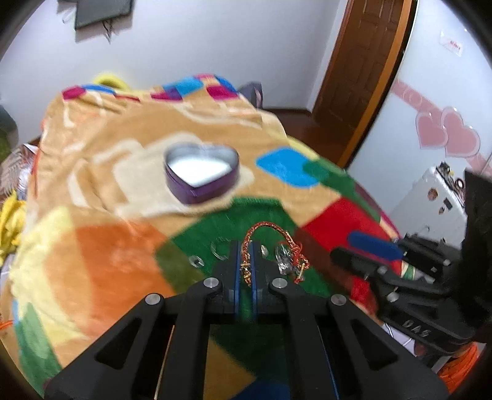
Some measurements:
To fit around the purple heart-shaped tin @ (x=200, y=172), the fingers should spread 92 mm.
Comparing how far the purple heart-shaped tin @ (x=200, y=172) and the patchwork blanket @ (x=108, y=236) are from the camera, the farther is the purple heart-shaped tin.
